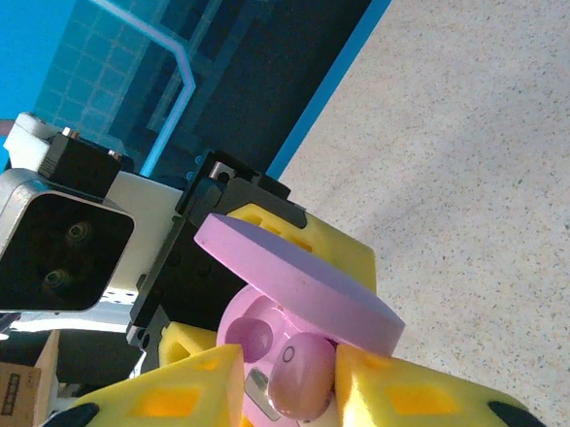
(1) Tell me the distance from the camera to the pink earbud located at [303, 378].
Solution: About 3.5 inches from the camera.
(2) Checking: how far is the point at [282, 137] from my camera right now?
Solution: That's 30.9 inches.
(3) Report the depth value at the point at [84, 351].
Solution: It's roughly 81.1 inches from the lens.
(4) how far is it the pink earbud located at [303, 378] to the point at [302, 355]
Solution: Looks like 0.2 inches.
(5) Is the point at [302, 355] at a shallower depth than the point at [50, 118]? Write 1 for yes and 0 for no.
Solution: 1
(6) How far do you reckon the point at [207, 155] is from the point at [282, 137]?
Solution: About 24.7 inches apart.
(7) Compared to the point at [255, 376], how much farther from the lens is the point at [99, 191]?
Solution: Around 1.1 inches, I think.
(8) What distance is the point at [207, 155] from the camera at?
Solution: Looks like 6.7 inches.
